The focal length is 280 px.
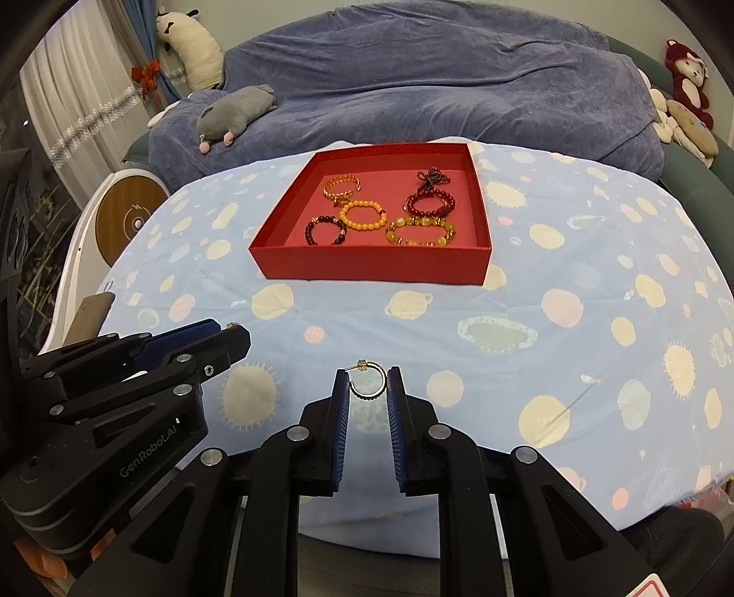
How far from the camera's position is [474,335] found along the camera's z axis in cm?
23.5

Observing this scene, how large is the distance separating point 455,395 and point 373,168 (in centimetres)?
36.7

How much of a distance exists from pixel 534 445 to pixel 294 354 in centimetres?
22.1

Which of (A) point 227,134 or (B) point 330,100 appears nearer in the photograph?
(A) point 227,134

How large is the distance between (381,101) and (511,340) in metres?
0.985

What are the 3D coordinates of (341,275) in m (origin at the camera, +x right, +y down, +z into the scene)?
(-0.028, -0.034, 0.289)

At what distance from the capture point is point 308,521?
0.544 ft

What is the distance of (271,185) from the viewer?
0.474 m

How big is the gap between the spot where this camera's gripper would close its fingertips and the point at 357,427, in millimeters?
96

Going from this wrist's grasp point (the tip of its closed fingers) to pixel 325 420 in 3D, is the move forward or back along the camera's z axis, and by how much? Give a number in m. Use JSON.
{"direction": "back", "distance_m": 0.045}

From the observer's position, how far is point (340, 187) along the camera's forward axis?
0.413 metres

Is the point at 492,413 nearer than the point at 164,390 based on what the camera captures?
No

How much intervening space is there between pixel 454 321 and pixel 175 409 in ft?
0.740

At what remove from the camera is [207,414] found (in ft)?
0.758

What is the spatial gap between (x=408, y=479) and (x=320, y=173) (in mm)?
466

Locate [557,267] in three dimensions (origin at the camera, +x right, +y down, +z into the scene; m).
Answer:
(0.204, -0.044, 0.258)

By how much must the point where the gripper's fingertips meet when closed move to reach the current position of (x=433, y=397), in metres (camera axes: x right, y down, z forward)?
(0.049, 0.033, 0.082)

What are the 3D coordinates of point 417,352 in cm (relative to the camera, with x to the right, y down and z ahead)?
(4.1, 3.7, 23.6)

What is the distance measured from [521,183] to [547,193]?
4.5 centimetres

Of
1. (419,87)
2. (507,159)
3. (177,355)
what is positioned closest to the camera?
(177,355)

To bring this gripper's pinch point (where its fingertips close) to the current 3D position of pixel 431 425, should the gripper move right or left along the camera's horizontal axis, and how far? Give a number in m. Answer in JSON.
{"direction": "right", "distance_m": 0.018}

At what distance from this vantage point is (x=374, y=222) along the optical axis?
13.61 inches

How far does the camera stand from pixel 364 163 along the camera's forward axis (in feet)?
1.367

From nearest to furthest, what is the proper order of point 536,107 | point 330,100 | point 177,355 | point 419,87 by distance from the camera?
point 177,355, point 536,107, point 419,87, point 330,100

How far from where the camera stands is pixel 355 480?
0.182m

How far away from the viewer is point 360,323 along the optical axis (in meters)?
0.264
